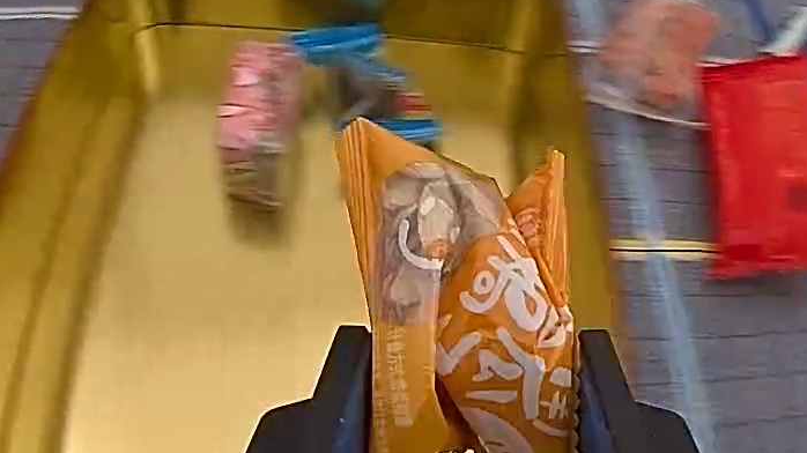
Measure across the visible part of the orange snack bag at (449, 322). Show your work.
True size ≈ 3.1 cm
Opposite edges: (372, 328), (569, 314)
Apparent size = √((569 - 372)² + (328 - 314)²) = 197 px
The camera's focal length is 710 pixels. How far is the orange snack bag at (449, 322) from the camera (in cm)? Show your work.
Depth = focal length × true size / apparent size = 710 × 3.1 / 197 = 11.2 cm
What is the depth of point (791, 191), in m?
0.26
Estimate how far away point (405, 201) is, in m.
0.12
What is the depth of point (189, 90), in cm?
27.0
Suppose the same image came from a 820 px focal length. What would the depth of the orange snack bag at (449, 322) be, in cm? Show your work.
Depth = focal length × true size / apparent size = 820 × 3.1 / 197 = 12.9 cm
